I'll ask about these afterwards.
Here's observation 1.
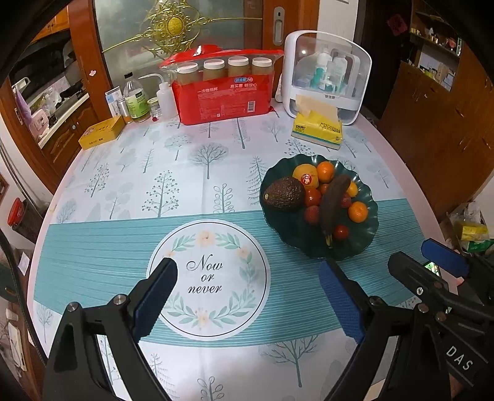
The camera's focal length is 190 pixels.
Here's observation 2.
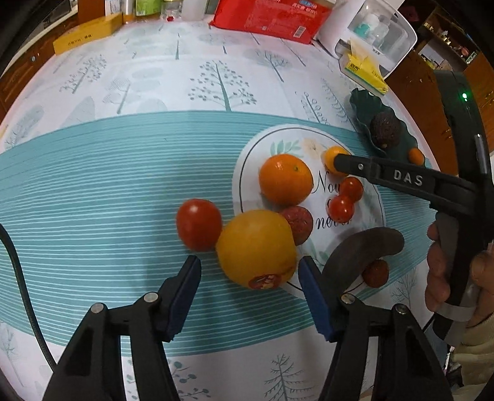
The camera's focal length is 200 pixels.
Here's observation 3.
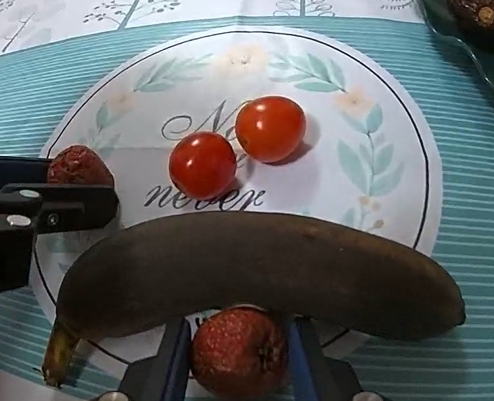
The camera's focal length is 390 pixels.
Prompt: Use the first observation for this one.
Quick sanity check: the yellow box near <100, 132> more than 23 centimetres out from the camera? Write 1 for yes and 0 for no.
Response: 1

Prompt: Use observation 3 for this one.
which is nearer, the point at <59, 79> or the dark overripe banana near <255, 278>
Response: dark overripe banana near <255, 278>

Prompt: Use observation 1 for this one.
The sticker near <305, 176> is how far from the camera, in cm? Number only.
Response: 32.7

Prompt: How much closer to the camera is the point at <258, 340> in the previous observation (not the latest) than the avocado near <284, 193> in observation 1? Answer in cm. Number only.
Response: 17.3

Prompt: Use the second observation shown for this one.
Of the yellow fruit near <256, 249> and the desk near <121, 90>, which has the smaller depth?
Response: yellow fruit

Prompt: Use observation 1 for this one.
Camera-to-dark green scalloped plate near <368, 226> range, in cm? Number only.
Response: 29.8

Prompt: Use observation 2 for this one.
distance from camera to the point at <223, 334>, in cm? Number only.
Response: 11.9

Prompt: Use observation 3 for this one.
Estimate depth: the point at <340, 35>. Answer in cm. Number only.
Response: 20.9

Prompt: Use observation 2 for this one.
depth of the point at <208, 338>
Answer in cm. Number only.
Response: 11.5

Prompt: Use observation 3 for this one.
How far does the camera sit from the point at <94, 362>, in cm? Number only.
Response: 13.4

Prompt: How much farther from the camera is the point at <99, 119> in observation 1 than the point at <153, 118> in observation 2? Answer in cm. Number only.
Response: 40.6

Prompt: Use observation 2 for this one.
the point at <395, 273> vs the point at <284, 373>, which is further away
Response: point at <395, 273>

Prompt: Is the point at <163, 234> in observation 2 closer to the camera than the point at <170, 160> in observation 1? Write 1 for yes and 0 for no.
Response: 1

